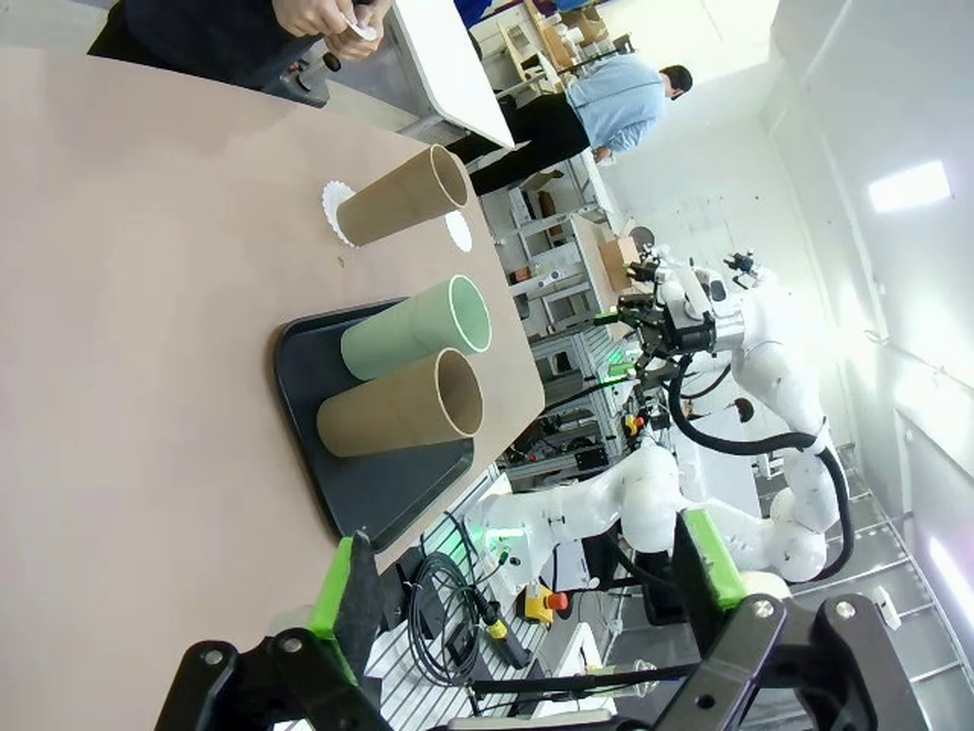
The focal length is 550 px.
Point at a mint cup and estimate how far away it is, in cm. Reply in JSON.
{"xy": [448, 316], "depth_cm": 55.3}
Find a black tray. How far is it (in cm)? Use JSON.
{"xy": [373, 494], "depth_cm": 61.1}
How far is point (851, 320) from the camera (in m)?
4.456
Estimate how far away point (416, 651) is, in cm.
78.0
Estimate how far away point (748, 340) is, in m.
0.783
